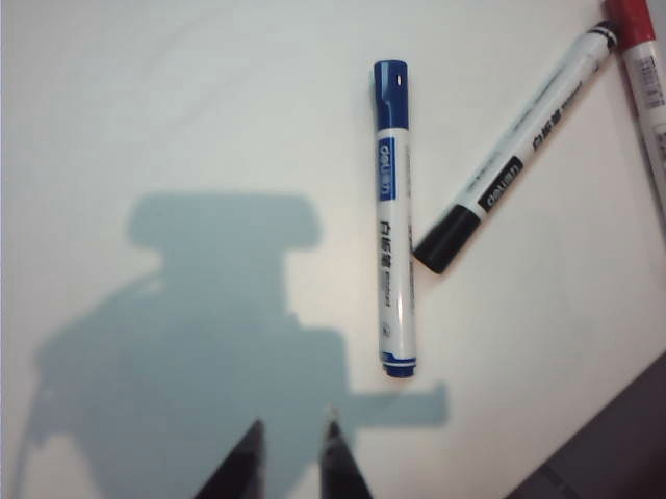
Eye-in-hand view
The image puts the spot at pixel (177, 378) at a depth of 22.0 centimetres.
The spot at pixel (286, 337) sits 22.3 centimetres from the camera.
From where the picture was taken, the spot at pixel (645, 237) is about 23.2 centimetres away.
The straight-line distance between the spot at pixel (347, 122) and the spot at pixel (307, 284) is 8.0 centimetres.
